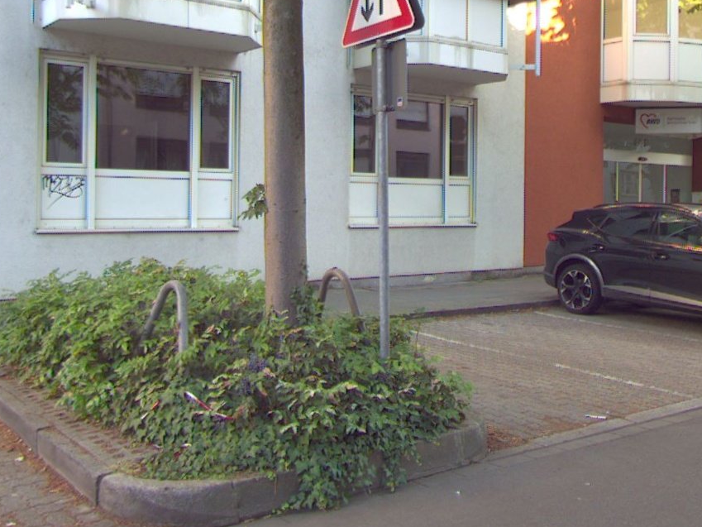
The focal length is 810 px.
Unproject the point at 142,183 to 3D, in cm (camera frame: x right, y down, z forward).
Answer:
(-274, -101, 1062)

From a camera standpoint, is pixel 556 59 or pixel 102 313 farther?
pixel 556 59

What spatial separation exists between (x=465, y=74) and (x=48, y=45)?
681 centimetres

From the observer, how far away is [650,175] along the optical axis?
67.2 ft

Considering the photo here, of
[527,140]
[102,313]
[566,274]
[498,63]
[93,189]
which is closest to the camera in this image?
[102,313]

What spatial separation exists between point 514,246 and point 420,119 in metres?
3.29

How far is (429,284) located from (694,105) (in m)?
8.03

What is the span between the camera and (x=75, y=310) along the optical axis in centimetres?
578

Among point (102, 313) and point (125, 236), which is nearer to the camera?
point (102, 313)

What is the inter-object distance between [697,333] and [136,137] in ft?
31.1

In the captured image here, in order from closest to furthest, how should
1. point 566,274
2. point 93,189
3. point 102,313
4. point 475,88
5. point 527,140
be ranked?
point 102,313 → point 93,189 → point 566,274 → point 475,88 → point 527,140

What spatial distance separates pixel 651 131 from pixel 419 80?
9.54 metres

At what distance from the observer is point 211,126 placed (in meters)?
13.6

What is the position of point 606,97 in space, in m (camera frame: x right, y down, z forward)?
(5.26, -3.30, 16.60)

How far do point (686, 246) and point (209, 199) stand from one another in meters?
6.21

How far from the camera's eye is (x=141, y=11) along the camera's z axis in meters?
9.06

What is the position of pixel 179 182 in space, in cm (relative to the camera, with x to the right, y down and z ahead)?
(-232, -105, 1091)

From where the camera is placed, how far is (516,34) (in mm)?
14526

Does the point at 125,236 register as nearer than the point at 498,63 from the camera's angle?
Yes

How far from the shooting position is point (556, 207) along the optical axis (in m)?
16.0

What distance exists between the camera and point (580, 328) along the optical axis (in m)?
9.60

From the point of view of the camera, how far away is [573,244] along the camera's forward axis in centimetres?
1125

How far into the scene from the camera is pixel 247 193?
16.6 ft
